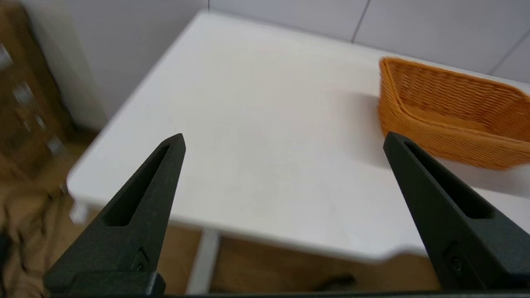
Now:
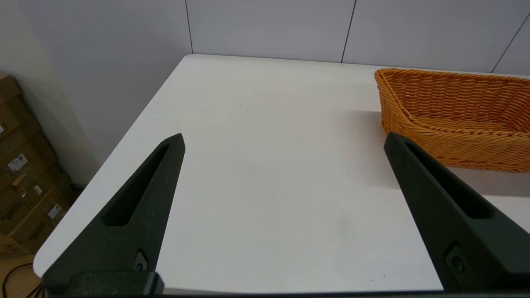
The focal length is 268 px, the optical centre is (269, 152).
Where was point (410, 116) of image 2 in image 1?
[402, 106]
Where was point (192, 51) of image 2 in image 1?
[208, 5]
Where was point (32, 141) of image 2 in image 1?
[36, 72]
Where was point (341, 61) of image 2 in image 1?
[352, 40]
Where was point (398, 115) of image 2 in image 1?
[392, 103]
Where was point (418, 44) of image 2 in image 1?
[428, 36]
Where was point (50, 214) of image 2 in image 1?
[50, 146]
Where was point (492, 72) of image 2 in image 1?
[488, 73]
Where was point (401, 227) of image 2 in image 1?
[374, 198]
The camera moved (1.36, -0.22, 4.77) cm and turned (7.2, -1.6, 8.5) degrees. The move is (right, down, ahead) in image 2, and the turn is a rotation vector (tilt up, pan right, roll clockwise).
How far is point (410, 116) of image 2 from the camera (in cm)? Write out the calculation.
Match in image 1: (402, 106)
Lens distortion: small
Without the rotation = (402, 106) rotated by (-7.2, 1.6, -8.5) degrees = (403, 120)
Shift in x = 403 - 410 = -7 px, too small to triangulate
Depth: about 36.9 cm
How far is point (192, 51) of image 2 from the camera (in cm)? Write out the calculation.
Match in image 1: (208, 5)
Lens distortion: small
Without the rotation = (208, 5) rotated by (-7.2, 1.6, -8.5) degrees = (202, 56)
Shift in x = 202 - 192 = 10 px
Pixels from centre = 202 - 269 = -67 px
Depth = (focal length * move right - pixels from centre * move ahead) / shift = (268 * 1.36 - (-67) * 4.77) / 10 = (364.48 - (-319.59)) / 10 = 684.07 / 10 = 68.4 cm
